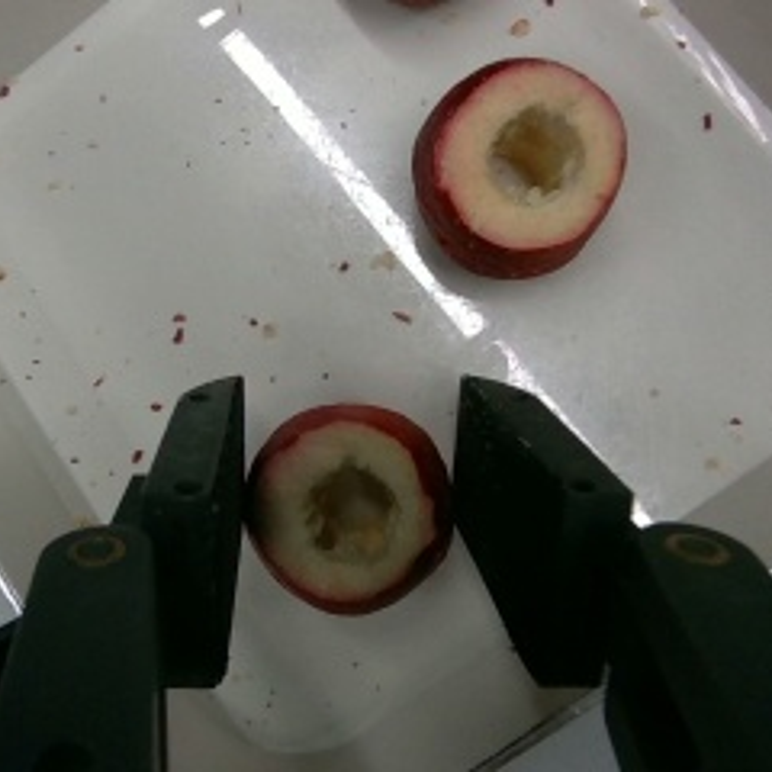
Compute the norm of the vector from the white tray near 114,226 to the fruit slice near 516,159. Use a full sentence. The real-world distance between the white tray near 114,226 and the fruit slice near 516,159 is approximately 7.0 centimetres.
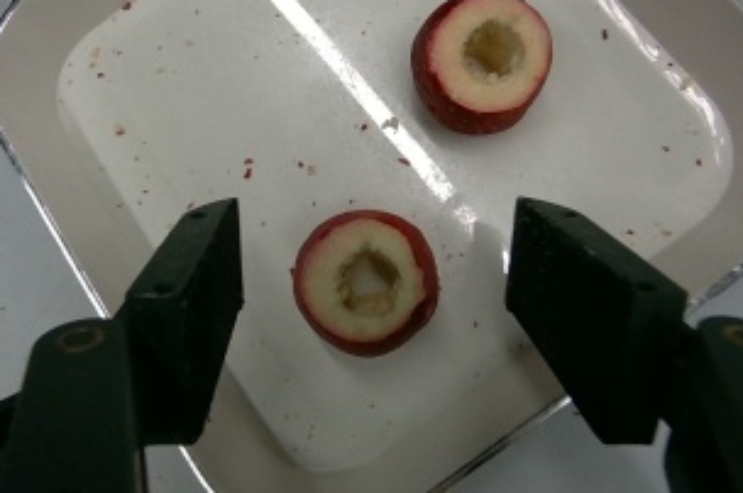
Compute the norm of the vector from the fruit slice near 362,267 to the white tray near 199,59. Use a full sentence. The real-world distance between the fruit slice near 362,267 and the white tray near 199,59 is approximately 7.2 centimetres.
